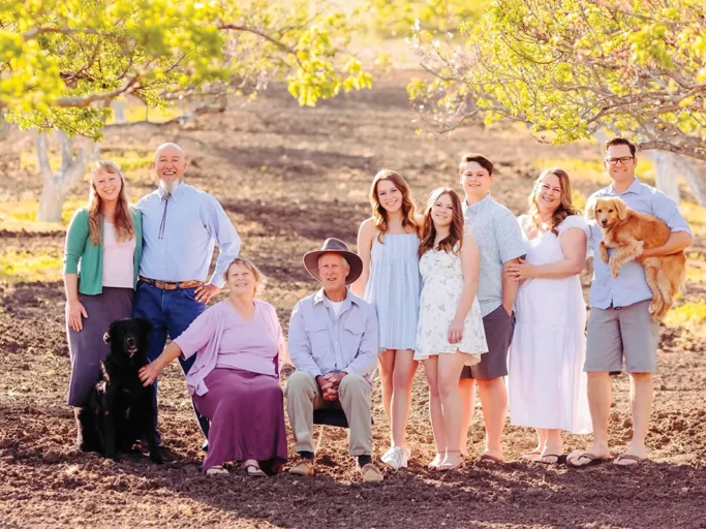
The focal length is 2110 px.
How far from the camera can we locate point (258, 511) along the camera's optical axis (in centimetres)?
1328

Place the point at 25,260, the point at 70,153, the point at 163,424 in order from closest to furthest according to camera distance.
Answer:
1. the point at 163,424
2. the point at 25,260
3. the point at 70,153

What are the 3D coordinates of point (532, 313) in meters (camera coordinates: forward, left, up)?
(15.84, -1.35, -0.37)

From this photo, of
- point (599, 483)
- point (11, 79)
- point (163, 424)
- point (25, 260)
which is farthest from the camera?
point (25, 260)

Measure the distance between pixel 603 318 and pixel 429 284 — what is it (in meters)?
1.32

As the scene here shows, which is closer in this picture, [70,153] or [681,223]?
[681,223]

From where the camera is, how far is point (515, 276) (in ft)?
51.3

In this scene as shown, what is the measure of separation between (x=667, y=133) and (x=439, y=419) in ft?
24.5

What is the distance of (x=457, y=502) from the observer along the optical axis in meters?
13.8

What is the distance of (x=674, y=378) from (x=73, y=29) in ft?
41.9

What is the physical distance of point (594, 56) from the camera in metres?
14.5

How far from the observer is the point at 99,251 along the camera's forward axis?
1587 centimetres

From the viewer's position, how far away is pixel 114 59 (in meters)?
15.0

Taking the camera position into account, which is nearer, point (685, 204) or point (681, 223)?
point (681, 223)

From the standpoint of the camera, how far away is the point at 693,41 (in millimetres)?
12495

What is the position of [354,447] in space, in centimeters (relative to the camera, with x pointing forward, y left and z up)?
(1488, -1, -129)

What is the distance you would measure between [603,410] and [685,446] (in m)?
1.65

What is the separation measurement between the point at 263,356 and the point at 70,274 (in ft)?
5.15

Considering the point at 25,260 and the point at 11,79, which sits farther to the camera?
the point at 25,260

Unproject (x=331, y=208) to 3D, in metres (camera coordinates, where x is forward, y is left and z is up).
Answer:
(55.60, 0.57, 1.48)

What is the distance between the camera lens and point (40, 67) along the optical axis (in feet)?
37.5

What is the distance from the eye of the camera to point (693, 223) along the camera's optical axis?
57.2 m

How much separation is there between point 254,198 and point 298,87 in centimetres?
3931
